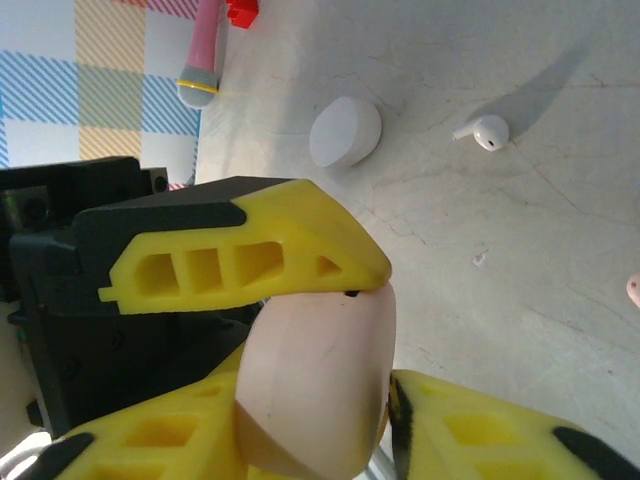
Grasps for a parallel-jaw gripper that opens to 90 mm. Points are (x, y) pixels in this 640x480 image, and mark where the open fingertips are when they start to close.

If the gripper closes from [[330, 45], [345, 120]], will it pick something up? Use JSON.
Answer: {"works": false, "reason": "finger_hits_object"}

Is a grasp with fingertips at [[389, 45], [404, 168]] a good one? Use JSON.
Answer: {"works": false, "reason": "misses"}

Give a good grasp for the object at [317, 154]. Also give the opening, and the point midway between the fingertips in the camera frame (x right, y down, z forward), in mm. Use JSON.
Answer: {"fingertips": [[344, 86], [362, 189]], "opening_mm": 79, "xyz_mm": [27, -75, 280]}

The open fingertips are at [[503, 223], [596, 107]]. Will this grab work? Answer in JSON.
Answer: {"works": false, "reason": "misses"}

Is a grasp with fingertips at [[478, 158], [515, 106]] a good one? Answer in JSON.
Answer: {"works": true}

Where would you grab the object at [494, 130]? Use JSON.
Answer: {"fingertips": [[458, 180], [533, 71]]}

